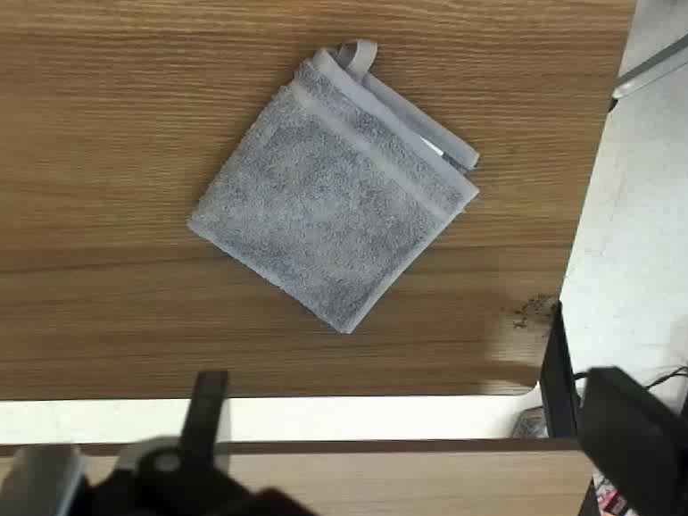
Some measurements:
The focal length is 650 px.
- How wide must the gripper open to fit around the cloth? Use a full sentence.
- The span of the cloth from edge to edge is 0.174 m.
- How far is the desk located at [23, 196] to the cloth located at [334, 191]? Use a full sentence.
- A straight line from the desk to the cloth would be 0.254 m long.
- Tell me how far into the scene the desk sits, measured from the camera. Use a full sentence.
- The desk lies at roughly 0.537 m from the camera.
